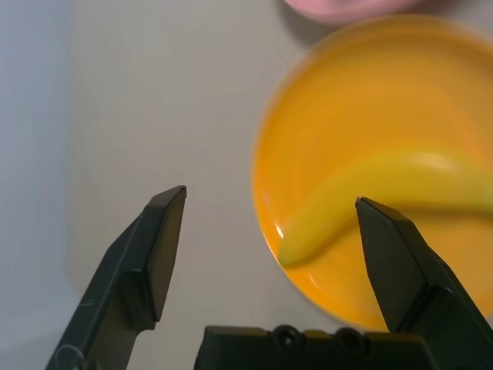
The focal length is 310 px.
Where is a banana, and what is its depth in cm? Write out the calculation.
Location: (413, 180)
Edge pixels: (290, 221), (487, 172)
Apparent size = √((487 - 290)² + (221 - 172)²) = 203 px
Real size ≈ 12.0 cm
Distance from the camera = focal length × real size / apparent size = 310 × 12.0 / 203 = 18.3 cm
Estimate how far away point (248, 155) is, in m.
0.27
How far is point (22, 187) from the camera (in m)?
0.50
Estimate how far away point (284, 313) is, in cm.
25.4
